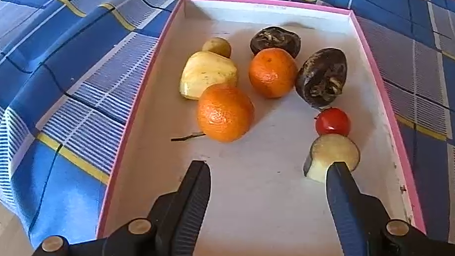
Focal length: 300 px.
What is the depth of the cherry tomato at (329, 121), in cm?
21.7
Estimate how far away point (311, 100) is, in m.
0.235
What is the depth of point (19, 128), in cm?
18.1
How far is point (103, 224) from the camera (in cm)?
13.6
